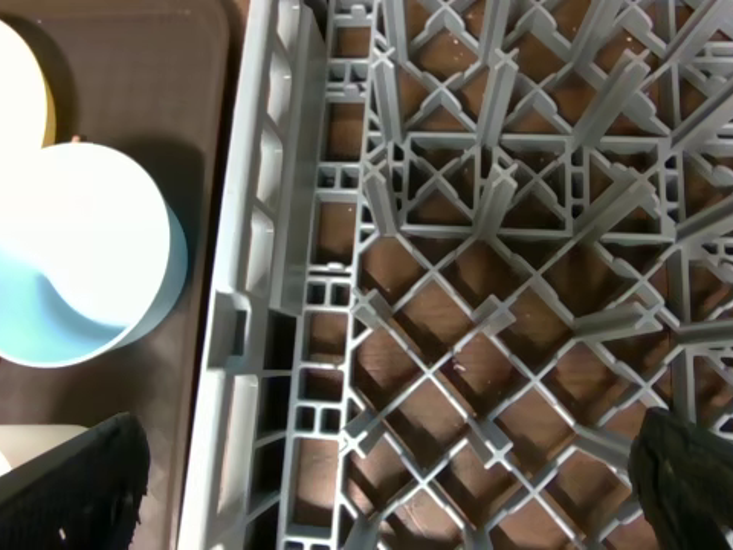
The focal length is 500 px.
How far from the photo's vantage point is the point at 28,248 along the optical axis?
0.959 feet

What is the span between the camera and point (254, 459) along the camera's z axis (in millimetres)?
224

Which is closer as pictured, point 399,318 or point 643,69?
point 643,69

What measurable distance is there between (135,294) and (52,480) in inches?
9.79

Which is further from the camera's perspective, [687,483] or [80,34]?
[80,34]

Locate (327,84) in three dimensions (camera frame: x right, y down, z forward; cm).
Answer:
(-2.3, -11.3, 29.5)

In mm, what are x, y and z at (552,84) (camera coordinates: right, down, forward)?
(109, -111, 285)

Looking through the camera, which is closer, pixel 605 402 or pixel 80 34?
pixel 605 402

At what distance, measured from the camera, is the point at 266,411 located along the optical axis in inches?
9.84

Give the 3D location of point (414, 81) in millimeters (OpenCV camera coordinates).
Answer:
(29, -117, 298)

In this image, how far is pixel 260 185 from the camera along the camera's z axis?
8.95 inches

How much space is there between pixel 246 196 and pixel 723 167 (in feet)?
0.80

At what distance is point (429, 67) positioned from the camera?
30.2 cm

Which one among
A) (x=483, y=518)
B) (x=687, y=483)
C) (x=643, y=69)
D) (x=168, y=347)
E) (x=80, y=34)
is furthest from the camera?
(x=80, y=34)

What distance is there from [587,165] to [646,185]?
0.09m

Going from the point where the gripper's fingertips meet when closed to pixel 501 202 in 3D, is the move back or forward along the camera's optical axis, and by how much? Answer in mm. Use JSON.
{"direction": "forward", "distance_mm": 116}

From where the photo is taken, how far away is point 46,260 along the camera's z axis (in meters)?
0.30

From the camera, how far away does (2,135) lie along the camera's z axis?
0.33 m

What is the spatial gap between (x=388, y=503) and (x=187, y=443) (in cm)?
11.7

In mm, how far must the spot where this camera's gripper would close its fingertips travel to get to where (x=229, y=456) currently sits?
132

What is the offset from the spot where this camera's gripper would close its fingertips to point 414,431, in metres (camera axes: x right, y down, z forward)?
(0.024, 0.051, 0.176)

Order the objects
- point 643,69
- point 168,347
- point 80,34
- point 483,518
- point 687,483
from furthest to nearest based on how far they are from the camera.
point 80,34, point 168,347, point 483,518, point 643,69, point 687,483

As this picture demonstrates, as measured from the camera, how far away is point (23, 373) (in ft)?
0.99

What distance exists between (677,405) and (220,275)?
0.23 metres

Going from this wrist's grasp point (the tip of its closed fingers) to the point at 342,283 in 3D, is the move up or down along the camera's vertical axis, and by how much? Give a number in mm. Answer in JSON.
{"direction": "up", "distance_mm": 30}

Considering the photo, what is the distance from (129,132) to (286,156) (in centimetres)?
14.3

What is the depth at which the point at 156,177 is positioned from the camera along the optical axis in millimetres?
314
